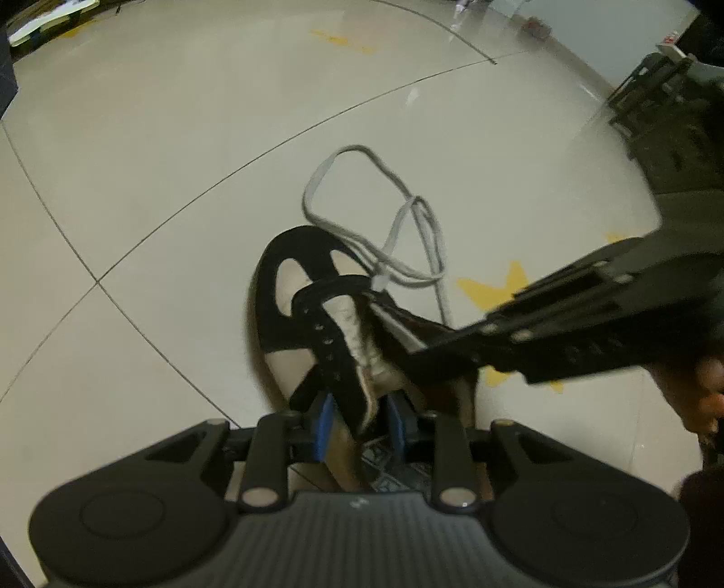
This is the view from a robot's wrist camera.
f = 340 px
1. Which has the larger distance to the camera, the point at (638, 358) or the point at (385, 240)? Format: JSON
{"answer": "point at (385, 240)"}
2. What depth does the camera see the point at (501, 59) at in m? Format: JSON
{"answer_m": 0.861}
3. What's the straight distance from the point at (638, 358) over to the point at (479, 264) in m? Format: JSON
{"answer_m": 0.275}
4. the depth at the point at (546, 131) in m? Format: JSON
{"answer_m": 0.621}
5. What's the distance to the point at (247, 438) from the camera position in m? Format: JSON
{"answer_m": 0.089}
